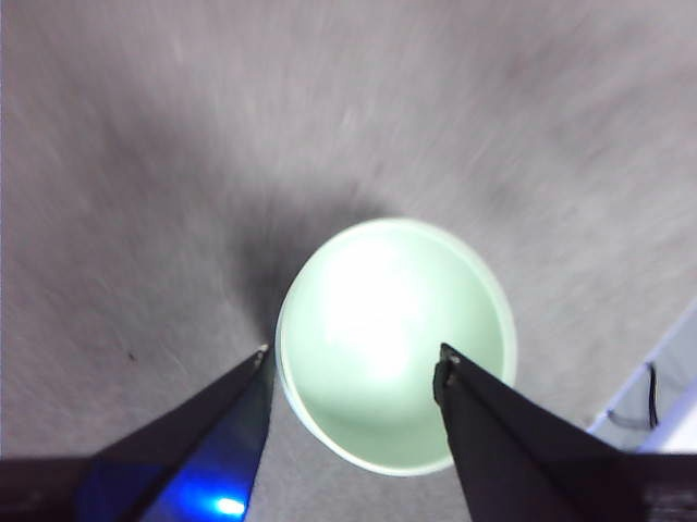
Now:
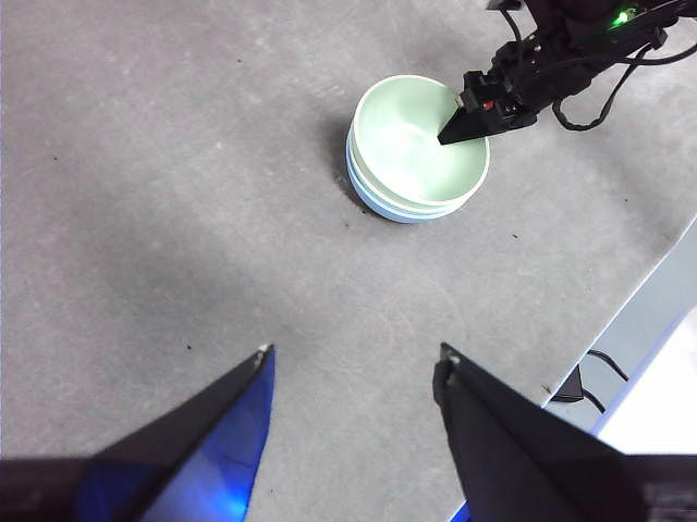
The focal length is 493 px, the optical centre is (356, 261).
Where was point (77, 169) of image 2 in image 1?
out of view
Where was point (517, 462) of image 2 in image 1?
on the gripper
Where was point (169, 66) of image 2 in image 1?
out of view
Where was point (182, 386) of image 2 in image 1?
[121, 412]
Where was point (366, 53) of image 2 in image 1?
out of view
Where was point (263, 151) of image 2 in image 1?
[242, 72]
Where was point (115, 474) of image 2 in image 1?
on the gripper
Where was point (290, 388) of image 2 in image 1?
hidden
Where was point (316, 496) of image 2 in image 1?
out of view
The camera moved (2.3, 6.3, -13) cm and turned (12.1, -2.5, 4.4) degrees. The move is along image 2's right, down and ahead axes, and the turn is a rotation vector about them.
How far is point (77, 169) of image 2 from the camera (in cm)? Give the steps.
Same point in image 1: out of view, so can't triangulate
Estimated depth: about 49.1 cm
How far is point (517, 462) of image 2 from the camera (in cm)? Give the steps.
Same point in image 1: it moves with the camera, so can't triangulate
Estimated depth: about 8.3 cm
